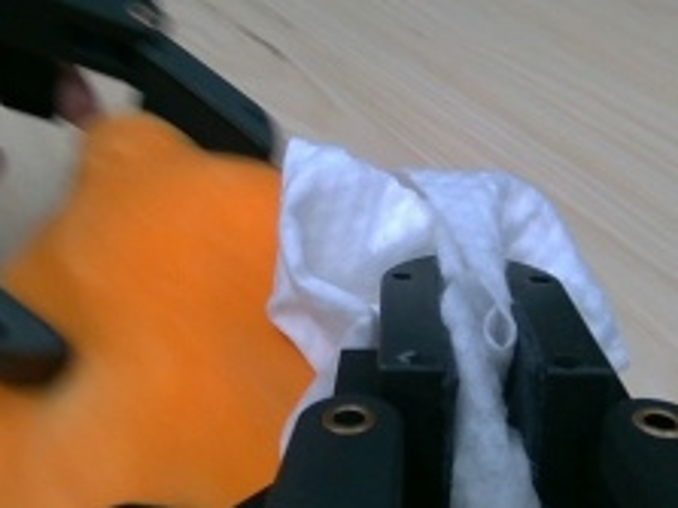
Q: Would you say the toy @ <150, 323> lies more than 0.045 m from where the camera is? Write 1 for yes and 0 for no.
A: 1
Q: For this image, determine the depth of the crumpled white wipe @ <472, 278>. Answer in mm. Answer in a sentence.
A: From where the picture was taken, the crumpled white wipe @ <472, 278> is about 97 mm away.
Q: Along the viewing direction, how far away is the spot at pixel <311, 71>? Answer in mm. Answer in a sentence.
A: The camera is separated from the spot at pixel <311, 71> by 371 mm.
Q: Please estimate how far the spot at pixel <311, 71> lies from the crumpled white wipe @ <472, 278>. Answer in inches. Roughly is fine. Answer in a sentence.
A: The spot at pixel <311, 71> and the crumpled white wipe @ <472, 278> are 12 in apart.
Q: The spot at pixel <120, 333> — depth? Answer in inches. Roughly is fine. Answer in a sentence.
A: In this image, the depth of the spot at pixel <120, 333> is roughly 4 in.
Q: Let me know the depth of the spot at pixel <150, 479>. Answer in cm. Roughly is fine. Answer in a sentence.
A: Measured from the camera, the spot at pixel <150, 479> is 10 cm away.
